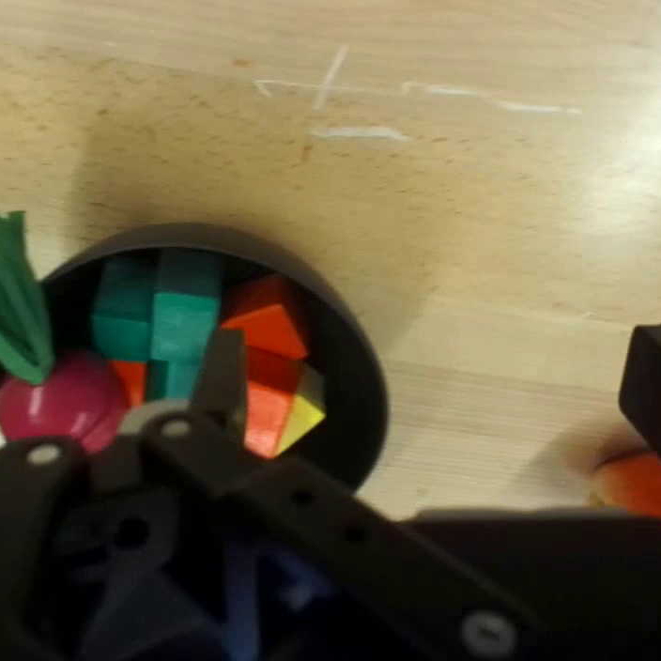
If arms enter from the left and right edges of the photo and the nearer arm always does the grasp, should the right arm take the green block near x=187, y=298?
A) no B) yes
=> A
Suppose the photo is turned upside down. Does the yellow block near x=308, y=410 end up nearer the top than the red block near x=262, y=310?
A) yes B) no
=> A
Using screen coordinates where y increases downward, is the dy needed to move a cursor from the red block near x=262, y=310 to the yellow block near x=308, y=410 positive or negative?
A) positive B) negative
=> A
